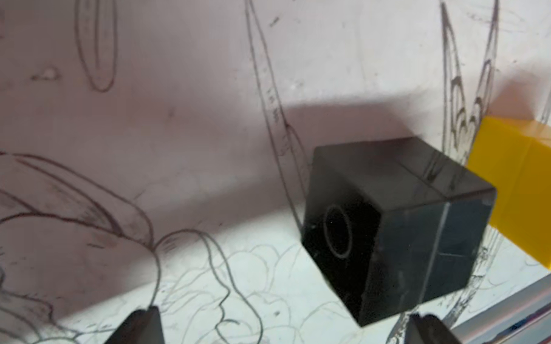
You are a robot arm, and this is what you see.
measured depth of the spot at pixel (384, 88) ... 11.8 cm
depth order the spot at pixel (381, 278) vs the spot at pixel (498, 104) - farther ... the spot at pixel (498, 104)
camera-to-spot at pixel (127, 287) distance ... 11.4 cm
